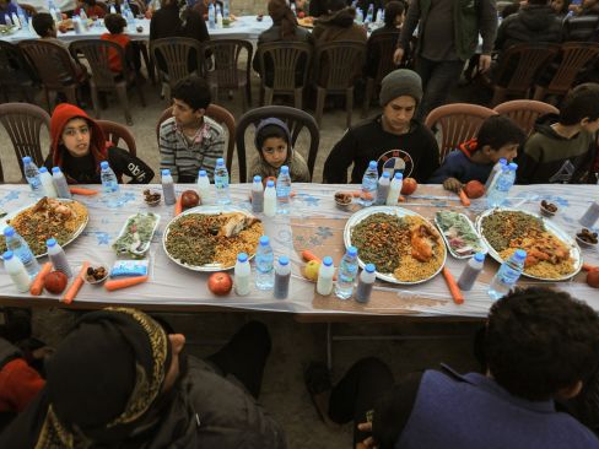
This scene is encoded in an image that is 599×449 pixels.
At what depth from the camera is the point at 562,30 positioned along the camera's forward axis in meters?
5.25

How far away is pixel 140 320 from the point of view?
121 cm

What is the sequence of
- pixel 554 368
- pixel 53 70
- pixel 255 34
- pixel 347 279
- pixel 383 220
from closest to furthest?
pixel 554 368
pixel 347 279
pixel 383 220
pixel 53 70
pixel 255 34

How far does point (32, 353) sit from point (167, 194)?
118 centimetres

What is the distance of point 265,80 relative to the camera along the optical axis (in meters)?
5.28

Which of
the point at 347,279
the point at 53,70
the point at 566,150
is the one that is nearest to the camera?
the point at 347,279

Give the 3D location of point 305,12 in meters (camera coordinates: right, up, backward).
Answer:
(0.10, 4.28, -7.87)

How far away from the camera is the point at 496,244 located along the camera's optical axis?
2.25m

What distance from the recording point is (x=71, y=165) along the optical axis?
2.93 m

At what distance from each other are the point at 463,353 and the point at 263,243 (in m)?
2.00

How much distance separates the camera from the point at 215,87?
530cm

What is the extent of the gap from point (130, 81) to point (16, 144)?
271 cm

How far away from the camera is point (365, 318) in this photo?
195cm

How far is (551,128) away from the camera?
3043 mm

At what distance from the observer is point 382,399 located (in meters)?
1.50

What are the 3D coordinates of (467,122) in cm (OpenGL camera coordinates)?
(148, 91, -353)

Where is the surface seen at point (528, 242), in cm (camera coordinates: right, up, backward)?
(129, -10, -226)

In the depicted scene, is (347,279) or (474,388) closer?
(474,388)

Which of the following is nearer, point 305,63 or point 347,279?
point 347,279

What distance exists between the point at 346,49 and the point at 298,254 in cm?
363

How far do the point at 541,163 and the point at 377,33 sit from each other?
10.0 ft

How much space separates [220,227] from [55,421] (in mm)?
1279

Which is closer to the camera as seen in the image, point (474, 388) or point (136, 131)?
point (474, 388)
